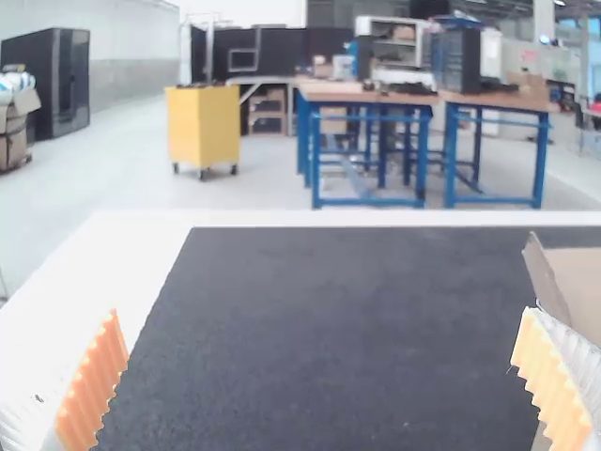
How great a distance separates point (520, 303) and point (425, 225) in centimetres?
37.6

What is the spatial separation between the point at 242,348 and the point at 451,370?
236 mm

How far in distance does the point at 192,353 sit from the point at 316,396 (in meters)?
0.16

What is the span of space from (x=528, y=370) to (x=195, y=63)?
26.590 feet

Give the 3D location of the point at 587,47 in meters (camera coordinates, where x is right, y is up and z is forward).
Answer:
(4.658, 3.312, 7.440)

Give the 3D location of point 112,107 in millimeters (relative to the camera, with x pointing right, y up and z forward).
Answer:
(-3723, 2236, 8178)

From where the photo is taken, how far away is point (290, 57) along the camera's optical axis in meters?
7.52

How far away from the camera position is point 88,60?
713.0 centimetres

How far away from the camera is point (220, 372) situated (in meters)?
0.52

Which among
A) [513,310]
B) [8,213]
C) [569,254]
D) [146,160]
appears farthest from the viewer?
[146,160]

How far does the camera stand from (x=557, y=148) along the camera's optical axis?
298.38 inches

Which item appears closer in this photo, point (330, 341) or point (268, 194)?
point (330, 341)

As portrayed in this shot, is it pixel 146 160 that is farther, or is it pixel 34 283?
pixel 146 160

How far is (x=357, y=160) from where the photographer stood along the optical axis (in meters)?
5.25

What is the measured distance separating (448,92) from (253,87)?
16.090ft

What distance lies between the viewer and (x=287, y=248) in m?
0.90

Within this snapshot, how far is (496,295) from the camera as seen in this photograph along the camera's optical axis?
724 mm

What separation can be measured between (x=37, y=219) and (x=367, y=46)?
3.38m

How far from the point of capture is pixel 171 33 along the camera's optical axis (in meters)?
8.95

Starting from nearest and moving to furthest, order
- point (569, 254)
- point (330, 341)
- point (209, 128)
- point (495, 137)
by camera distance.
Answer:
point (569, 254) < point (330, 341) < point (209, 128) < point (495, 137)

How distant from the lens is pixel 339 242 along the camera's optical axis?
0.93 meters

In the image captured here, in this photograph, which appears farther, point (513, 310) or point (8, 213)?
point (8, 213)

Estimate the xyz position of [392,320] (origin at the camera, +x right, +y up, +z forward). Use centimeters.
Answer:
(8.7, -10.9, 64.7)
